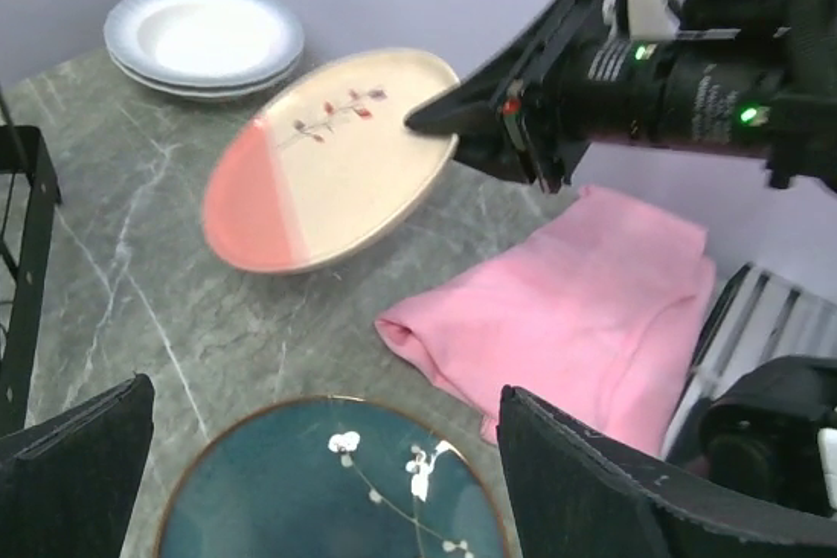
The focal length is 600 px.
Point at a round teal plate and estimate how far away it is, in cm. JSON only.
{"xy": [336, 554], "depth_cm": 37.7}
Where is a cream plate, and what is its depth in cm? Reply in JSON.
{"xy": [325, 169], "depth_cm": 45.8}
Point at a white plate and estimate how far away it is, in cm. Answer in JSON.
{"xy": [200, 32], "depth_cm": 67.5}
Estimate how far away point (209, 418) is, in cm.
43.1
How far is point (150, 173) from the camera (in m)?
0.57
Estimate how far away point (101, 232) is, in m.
0.52
